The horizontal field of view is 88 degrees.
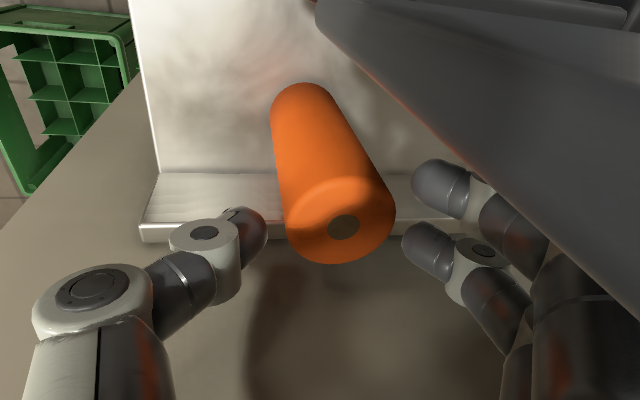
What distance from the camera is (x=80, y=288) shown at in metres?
0.092

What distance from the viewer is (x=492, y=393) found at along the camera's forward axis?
154 mm

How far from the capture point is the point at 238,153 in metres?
0.242

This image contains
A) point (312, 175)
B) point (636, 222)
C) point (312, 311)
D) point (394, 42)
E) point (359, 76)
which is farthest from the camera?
point (359, 76)

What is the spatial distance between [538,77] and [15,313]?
21.7 centimetres

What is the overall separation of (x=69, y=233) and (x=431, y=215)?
0.768ft

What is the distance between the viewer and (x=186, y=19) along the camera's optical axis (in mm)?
187

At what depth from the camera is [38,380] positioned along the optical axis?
7.2cm

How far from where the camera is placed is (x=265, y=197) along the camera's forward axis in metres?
0.229

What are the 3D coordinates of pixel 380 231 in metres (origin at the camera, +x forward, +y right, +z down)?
(0.145, 0.026, 0.014)

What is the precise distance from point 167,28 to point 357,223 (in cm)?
15.6

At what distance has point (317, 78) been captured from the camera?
22.0 centimetres

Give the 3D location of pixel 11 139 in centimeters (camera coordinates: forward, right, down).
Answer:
(78.6, -73.1, -14.3)

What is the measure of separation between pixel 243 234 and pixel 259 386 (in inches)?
2.63

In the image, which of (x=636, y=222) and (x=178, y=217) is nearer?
(x=636, y=222)

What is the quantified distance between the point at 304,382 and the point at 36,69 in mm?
1131

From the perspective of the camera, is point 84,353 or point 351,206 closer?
point 84,353

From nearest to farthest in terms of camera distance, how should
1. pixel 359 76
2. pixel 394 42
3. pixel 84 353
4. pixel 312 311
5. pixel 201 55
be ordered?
pixel 394 42
pixel 84 353
pixel 312 311
pixel 201 55
pixel 359 76

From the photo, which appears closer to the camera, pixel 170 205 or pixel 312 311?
pixel 312 311

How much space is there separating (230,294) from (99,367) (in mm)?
62

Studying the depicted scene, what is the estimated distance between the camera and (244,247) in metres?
0.137

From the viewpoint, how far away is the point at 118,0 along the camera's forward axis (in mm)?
856

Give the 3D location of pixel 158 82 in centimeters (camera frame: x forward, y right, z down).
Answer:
(20.4, -9.9, -7.2)
